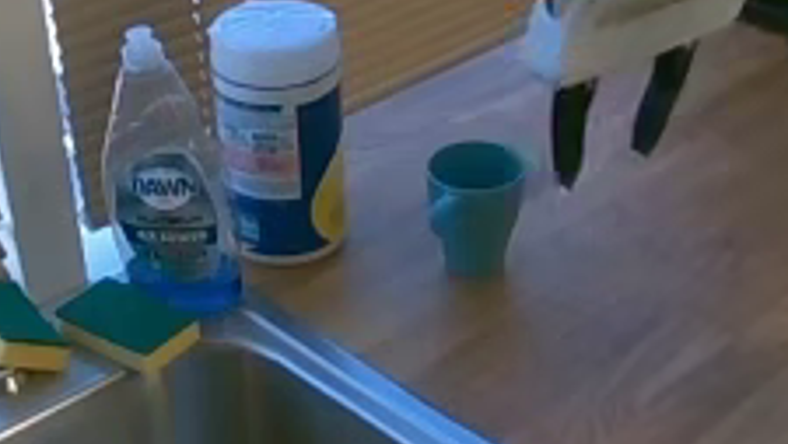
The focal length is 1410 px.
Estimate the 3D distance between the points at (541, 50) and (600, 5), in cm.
4.8
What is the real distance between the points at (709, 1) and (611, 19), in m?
0.106
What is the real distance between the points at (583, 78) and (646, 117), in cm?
11.9
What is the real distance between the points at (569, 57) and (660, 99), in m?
0.147
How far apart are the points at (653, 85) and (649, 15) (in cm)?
9.6
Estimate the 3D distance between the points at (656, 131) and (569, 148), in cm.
9.5
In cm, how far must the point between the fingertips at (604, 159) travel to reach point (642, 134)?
4.1
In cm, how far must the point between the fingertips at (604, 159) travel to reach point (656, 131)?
4.6
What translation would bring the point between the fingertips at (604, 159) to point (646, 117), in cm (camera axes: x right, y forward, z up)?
3.3, 1.1, 3.1
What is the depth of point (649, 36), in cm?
96.2
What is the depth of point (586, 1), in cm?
89.4
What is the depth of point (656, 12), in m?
0.953
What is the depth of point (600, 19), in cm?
91.6
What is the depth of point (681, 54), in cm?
101.4
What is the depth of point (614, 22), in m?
0.927
